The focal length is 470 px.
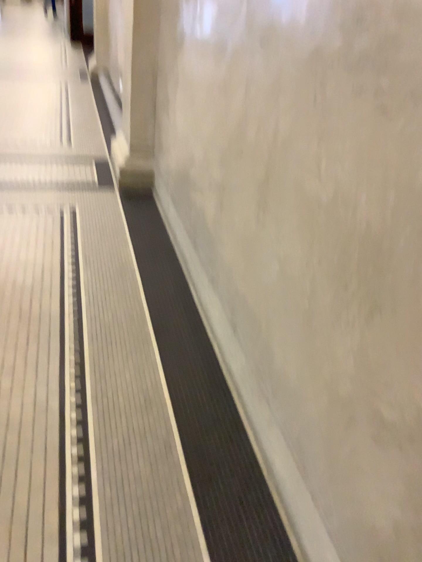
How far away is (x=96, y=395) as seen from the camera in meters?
1.86

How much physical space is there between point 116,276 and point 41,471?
4.13ft

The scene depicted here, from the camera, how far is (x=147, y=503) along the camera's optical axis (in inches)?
59.1

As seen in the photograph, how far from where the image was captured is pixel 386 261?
956mm

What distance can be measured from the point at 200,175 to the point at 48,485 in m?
1.50

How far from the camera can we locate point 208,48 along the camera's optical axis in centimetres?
208

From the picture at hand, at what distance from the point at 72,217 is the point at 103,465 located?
2034mm

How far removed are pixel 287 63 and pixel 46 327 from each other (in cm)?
155

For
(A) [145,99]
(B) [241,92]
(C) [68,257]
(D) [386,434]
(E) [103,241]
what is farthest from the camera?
(A) [145,99]

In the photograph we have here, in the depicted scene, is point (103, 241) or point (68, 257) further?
point (103, 241)

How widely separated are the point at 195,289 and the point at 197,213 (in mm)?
411

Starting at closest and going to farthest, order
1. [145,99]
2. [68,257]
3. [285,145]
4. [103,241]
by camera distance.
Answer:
1. [285,145]
2. [68,257]
3. [103,241]
4. [145,99]

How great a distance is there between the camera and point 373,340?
1011mm

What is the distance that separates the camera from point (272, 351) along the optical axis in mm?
1540

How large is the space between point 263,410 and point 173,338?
707 mm

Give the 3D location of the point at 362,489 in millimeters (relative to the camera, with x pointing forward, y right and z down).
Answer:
(1073, 347, 485)

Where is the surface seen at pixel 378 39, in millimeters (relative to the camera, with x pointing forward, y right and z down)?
(949, 339, -489)

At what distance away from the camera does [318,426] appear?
1.26m

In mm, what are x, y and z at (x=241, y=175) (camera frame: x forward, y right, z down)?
(1753, 112, -391)

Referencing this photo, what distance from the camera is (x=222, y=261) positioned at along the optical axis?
2018mm

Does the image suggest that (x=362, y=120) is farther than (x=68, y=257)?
No

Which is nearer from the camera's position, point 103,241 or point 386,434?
point 386,434

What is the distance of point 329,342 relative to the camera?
119cm
